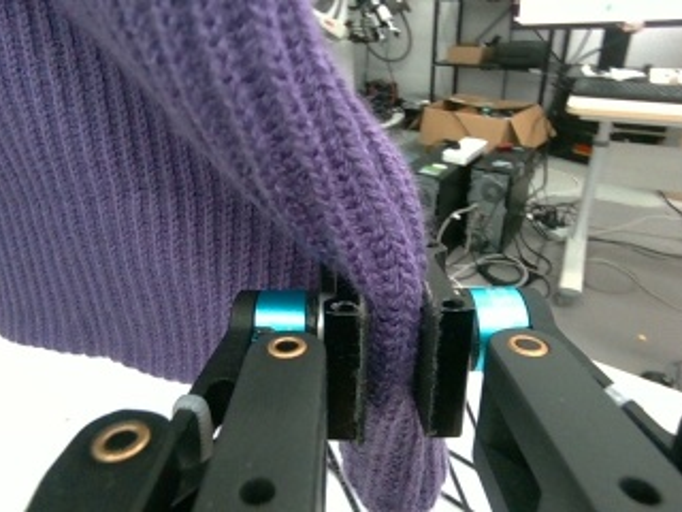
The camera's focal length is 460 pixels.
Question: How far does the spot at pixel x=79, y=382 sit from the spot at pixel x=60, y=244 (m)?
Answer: Looks like 0.329m.

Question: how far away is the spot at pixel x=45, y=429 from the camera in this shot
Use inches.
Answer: That's 14.4in.

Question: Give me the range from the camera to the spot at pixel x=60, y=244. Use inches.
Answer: 5.5in from the camera.

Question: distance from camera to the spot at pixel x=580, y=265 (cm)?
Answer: The depth is 160.3cm.

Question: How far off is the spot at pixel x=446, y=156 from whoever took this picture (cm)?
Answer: 167.7cm or so.

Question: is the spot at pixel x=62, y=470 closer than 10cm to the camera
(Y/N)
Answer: Y.

